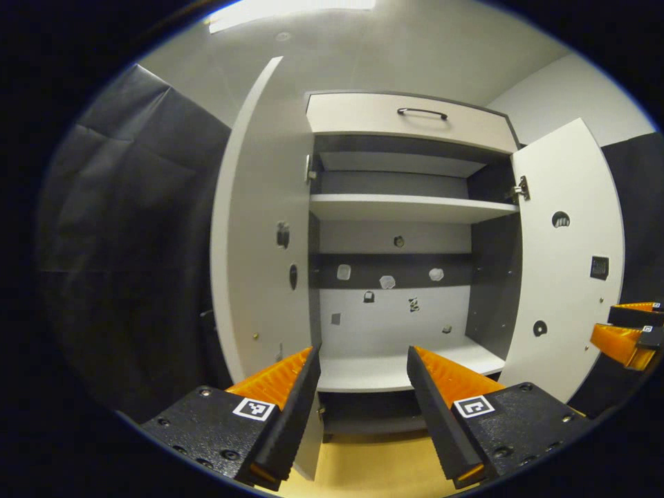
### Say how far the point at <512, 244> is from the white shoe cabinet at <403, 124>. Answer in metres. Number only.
0.391

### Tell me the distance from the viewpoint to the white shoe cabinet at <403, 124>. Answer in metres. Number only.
0.348

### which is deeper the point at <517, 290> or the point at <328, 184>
point at <328, 184>

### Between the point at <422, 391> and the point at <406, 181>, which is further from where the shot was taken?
point at <406, 181>

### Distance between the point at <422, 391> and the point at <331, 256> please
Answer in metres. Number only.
0.537

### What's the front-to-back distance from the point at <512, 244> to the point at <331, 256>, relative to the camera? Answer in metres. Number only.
0.229

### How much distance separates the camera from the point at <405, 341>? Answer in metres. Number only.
0.605

